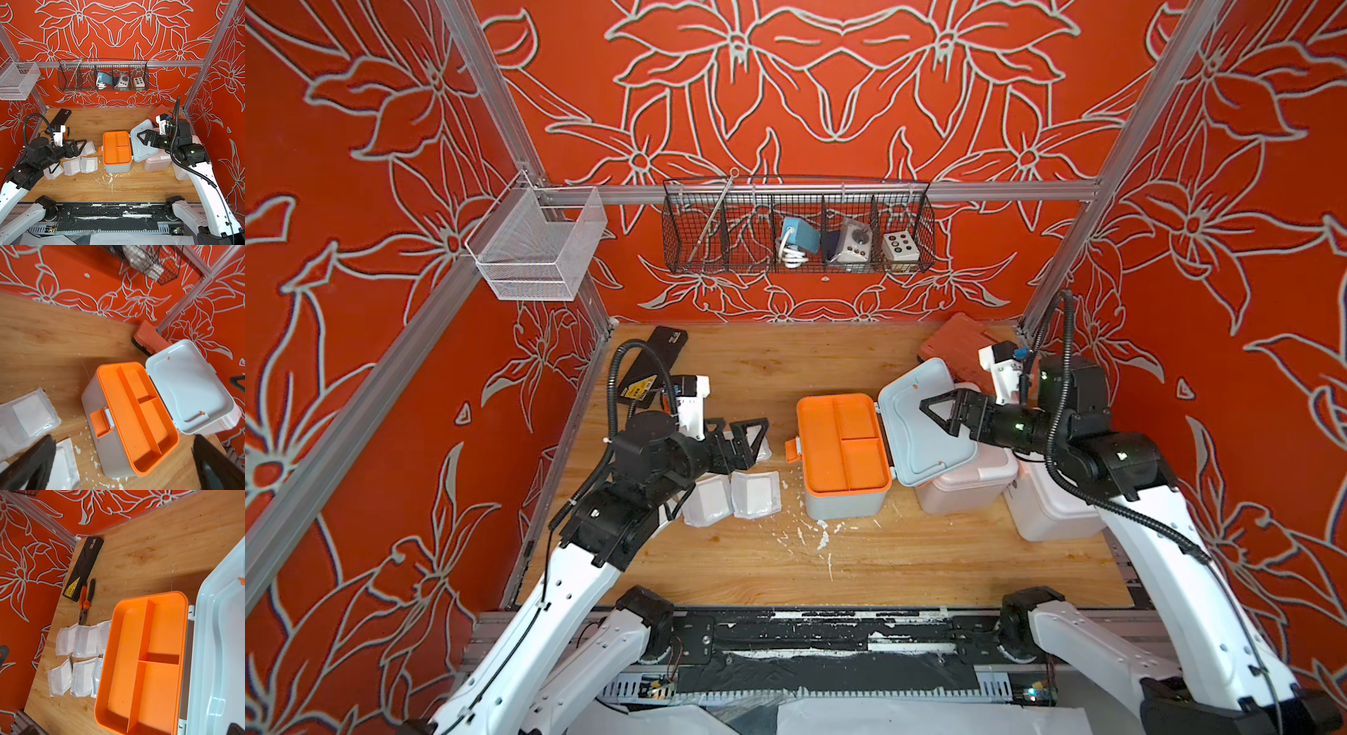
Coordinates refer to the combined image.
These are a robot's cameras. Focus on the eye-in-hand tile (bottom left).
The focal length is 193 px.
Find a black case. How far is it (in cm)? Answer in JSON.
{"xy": [85, 562], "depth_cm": 74.9}
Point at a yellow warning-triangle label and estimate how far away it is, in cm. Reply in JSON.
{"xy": [73, 588], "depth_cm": 74.1}
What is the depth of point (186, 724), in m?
0.243
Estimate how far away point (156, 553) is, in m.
0.555
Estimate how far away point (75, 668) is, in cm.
60.2
